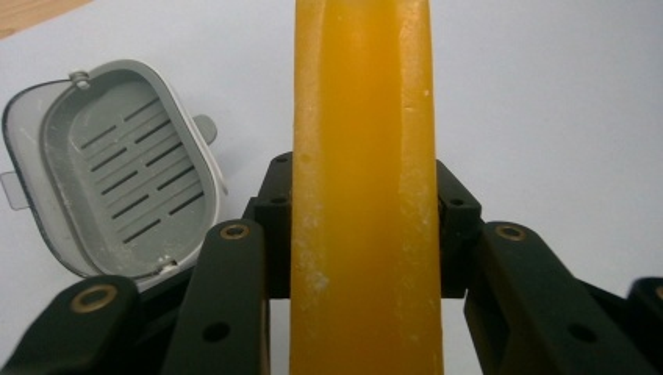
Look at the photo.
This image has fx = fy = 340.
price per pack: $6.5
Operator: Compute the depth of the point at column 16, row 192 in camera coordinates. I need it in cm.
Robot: 15.4
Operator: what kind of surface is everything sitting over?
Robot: a plain white surface
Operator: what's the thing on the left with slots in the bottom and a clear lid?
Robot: a grey soap dish or similar container
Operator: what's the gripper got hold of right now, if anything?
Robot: it looks like it's holding a smooth yellow-orange bar.
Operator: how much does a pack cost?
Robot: $6.5
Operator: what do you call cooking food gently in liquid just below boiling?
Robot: simmering
